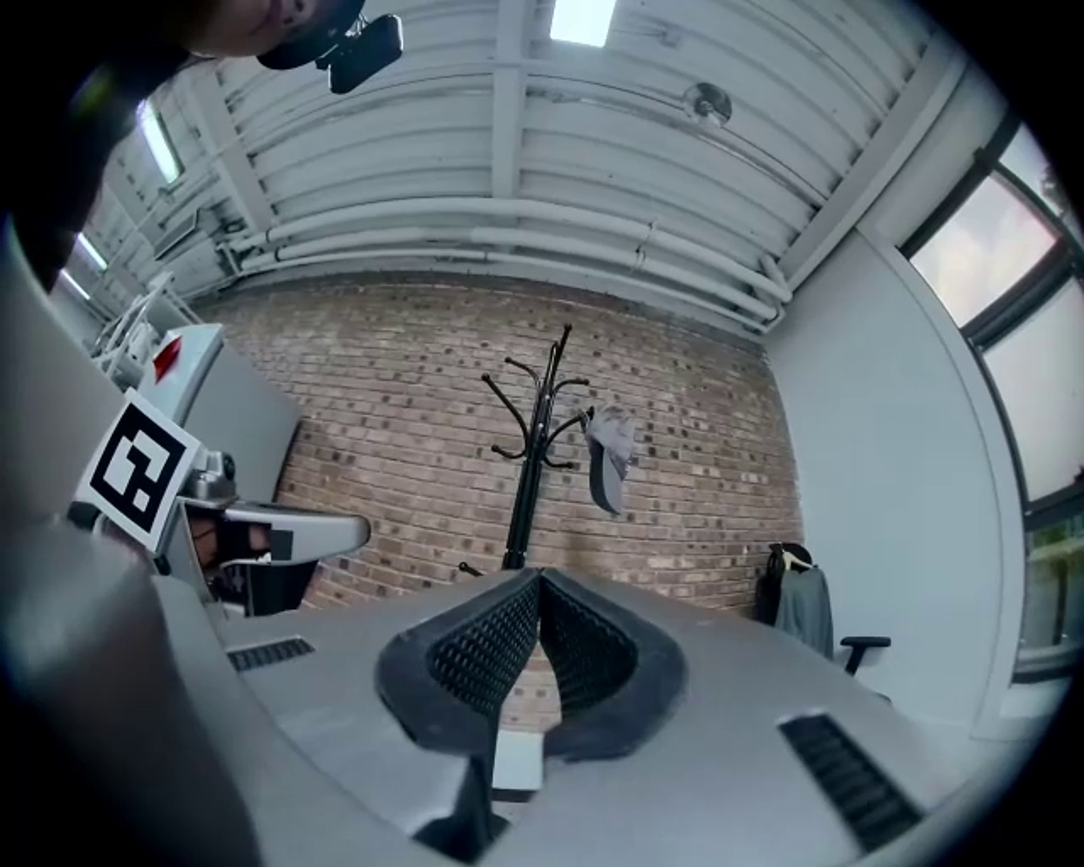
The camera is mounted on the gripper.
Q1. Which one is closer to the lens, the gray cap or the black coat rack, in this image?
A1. the gray cap

